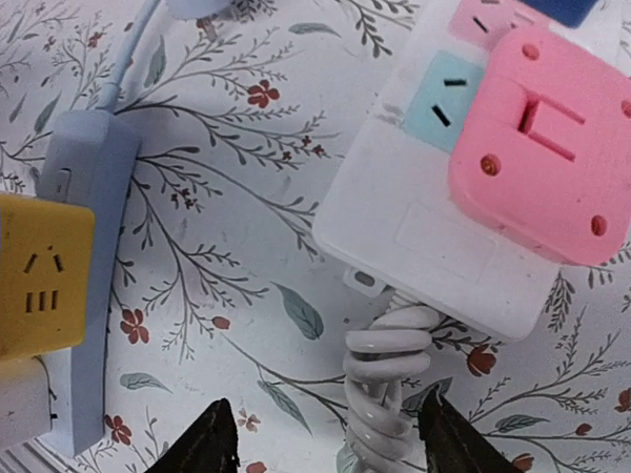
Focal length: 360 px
Q1. Tell me by how much the surface at (194, 357) is farther from the camera than the surface at (462, 167).
A1. 2 inches

Q2. depth from camera for the surface at (553, 391)
A2. 5 inches

Q3. Is the surface at (247, 314) farther from the camera than the surface at (470, 72), or is it the other way around?
A3. the surface at (247, 314)

Q4. Say how far the surface at (194, 357) is from the surface at (553, 391).
A4. 6 inches

Q5. The surface at (524, 352) closer than 10 inches to the lens? Reply YES or NO.
A5. YES

